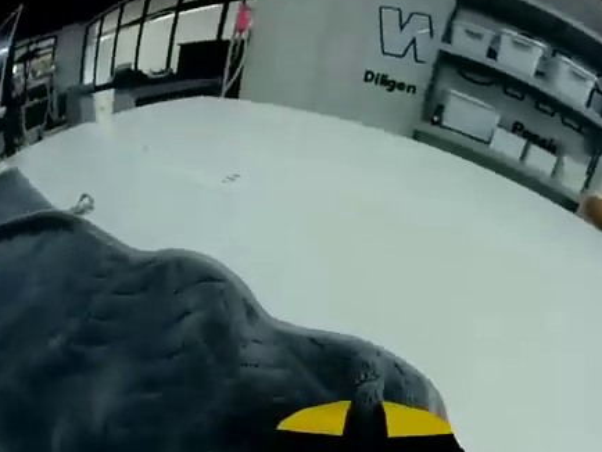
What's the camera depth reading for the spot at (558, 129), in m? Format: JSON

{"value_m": 1.61}

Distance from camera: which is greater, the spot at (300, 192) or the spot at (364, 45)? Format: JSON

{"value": "spot at (364, 45)"}

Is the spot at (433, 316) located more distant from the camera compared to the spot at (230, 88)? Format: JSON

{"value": false}

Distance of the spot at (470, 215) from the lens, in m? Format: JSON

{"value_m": 0.35}

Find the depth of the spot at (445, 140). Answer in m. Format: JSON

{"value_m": 1.95}

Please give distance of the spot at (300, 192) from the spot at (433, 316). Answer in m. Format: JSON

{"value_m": 0.20}

